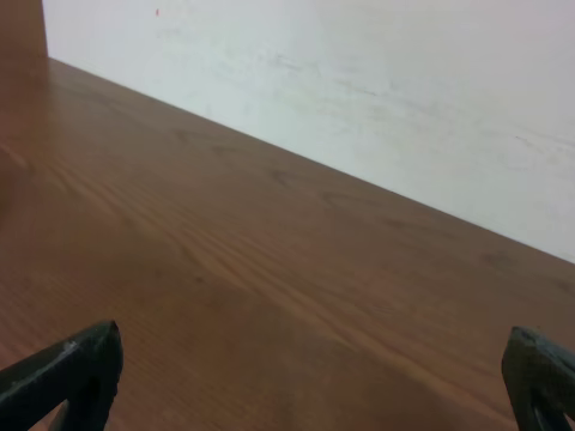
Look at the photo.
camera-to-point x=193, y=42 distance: 28.1 inches
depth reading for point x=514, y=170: 20.2 inches
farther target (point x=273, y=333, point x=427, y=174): point x=427, y=174
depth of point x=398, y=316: 14.5 inches
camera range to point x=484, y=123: 20.2 inches
